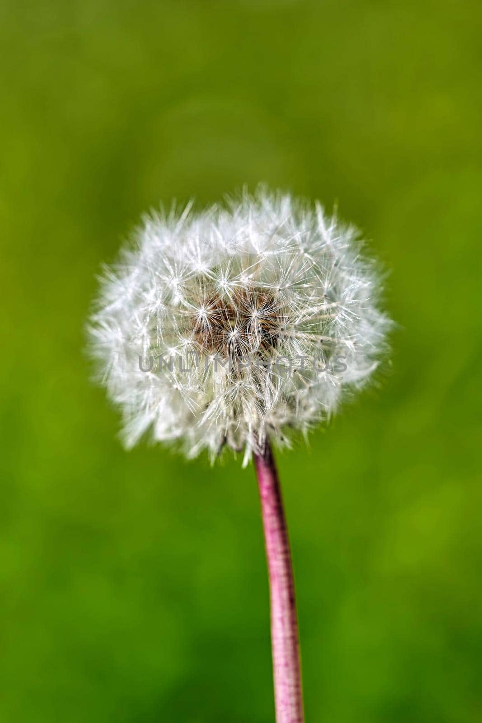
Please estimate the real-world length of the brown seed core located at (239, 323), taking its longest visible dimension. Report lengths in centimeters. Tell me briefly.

About 1.4 centimeters.

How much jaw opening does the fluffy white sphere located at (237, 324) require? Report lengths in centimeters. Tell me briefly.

Just about 4.4 centimeters.

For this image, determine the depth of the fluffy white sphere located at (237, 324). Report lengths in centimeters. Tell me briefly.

About 12.4 centimeters from the camera.

